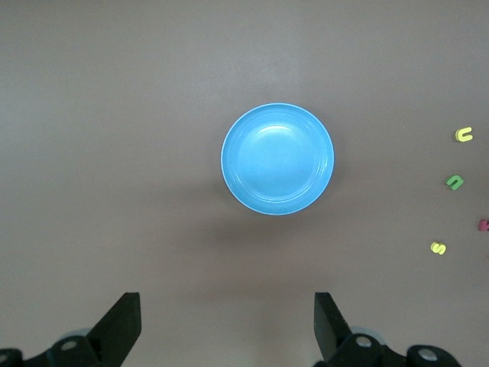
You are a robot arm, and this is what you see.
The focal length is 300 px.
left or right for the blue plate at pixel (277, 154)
right

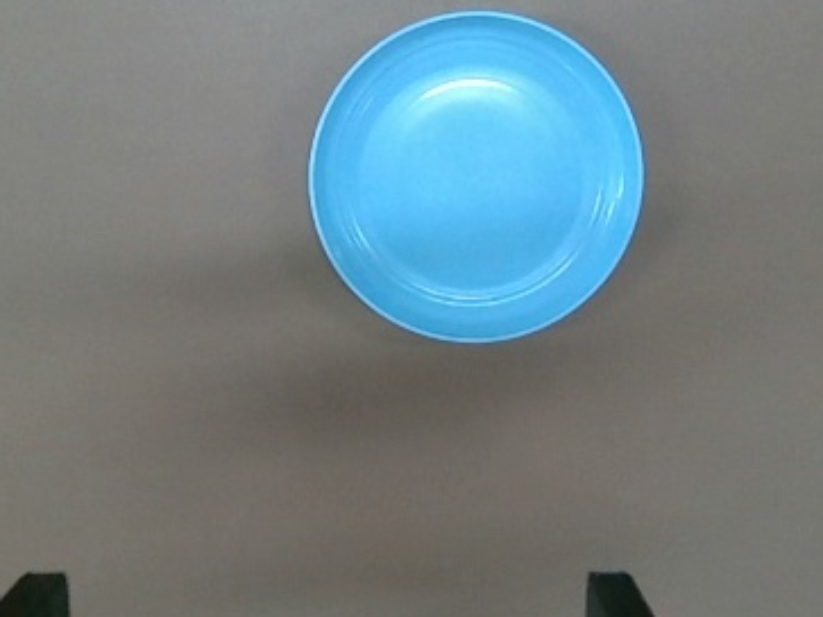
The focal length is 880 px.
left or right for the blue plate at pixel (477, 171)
right

